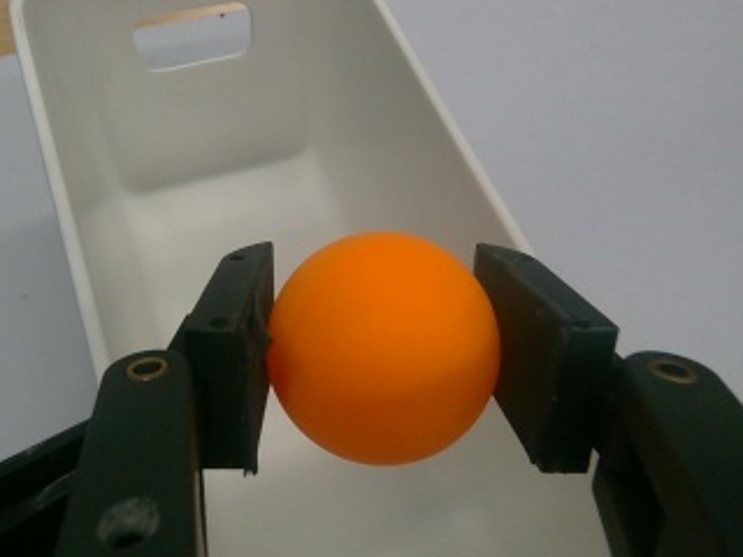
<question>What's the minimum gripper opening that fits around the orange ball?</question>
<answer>~0.039 m</answer>
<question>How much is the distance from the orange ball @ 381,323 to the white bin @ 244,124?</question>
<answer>~0.155 m</answer>
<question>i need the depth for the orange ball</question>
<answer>~0.080 m</answer>
